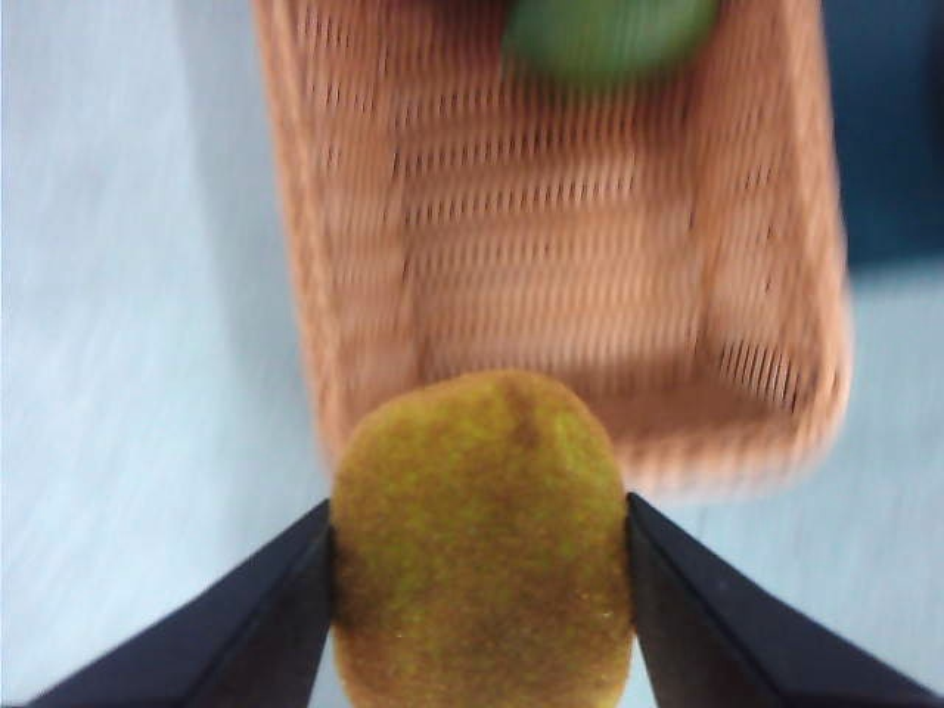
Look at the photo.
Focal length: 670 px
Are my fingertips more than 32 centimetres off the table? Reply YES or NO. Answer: NO
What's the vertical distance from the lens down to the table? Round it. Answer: 31 centimetres
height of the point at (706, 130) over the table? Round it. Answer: 3 centimetres
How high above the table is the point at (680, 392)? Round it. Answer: 2 centimetres
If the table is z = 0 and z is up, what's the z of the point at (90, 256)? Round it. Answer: 0 centimetres
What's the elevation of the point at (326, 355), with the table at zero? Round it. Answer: 6 centimetres
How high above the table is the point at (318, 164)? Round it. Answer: 5 centimetres
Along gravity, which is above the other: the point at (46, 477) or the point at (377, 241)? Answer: the point at (377, 241)
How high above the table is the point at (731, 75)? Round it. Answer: 4 centimetres
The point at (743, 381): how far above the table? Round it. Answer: 3 centimetres
